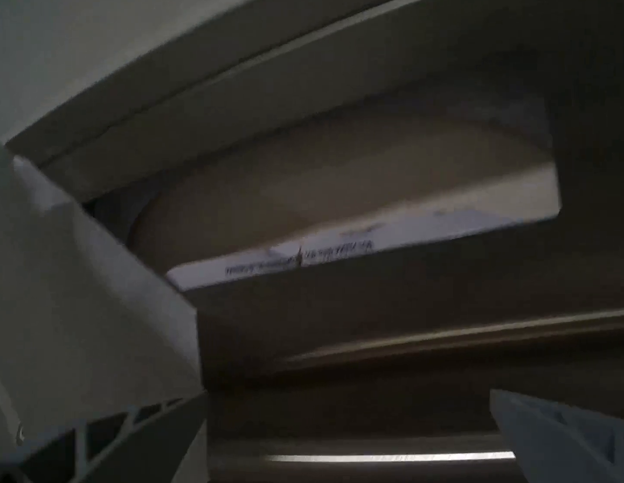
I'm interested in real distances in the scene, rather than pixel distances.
distance from pixel 388,152 to pixel 386,6 ... 74 mm.
depth to pixel 141,135 ... 244 mm.
pixel 310,351 distance from lens ... 289 mm.
